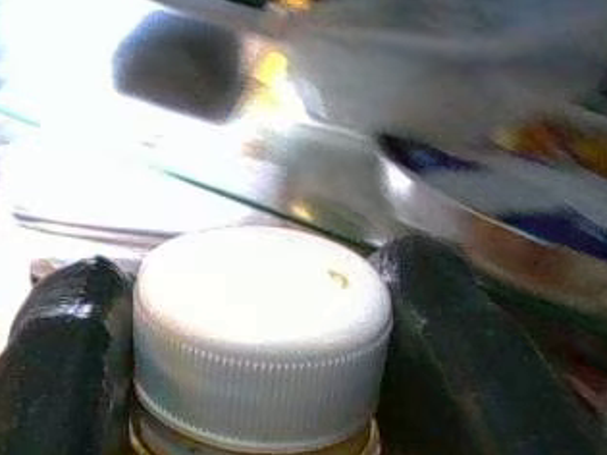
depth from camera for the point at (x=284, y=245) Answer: It's 8.9 cm away.
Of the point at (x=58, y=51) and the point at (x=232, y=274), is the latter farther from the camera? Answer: Nope.
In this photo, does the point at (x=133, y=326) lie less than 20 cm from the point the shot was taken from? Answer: Yep.
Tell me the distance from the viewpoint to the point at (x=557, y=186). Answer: That's 35.3 cm.
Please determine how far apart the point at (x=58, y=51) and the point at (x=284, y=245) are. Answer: I'd say 33.1 cm.
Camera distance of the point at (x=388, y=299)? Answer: 8.2 cm.
